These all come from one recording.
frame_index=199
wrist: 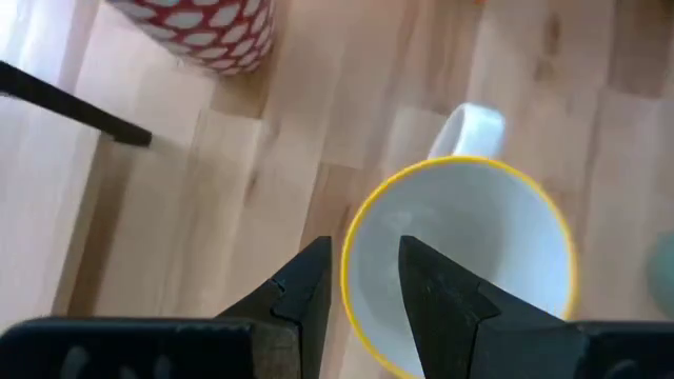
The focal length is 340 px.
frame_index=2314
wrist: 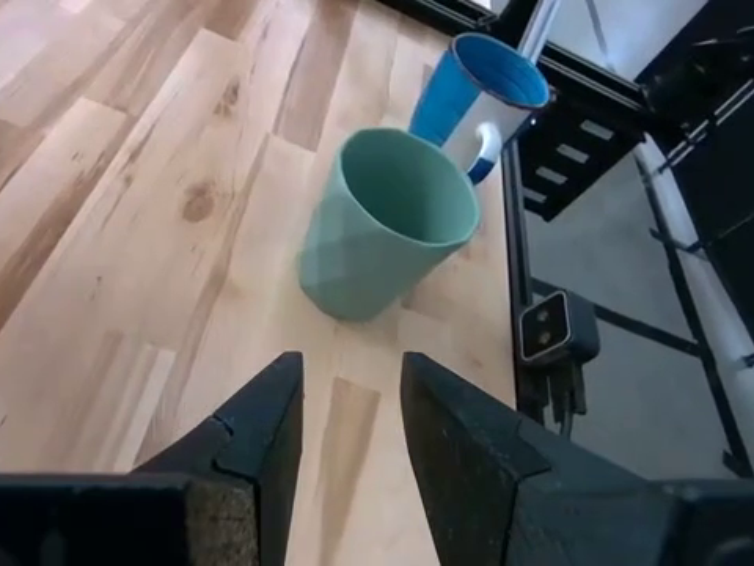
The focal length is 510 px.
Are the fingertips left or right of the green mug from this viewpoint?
left

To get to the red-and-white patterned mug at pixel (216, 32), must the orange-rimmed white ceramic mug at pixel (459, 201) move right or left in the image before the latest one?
left

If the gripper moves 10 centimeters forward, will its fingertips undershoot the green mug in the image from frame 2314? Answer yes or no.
yes

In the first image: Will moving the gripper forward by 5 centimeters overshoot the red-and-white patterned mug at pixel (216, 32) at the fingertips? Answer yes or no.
no

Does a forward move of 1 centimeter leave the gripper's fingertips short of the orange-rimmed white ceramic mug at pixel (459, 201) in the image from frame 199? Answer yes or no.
yes

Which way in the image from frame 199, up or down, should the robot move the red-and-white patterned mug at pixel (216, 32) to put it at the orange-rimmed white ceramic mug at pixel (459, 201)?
down

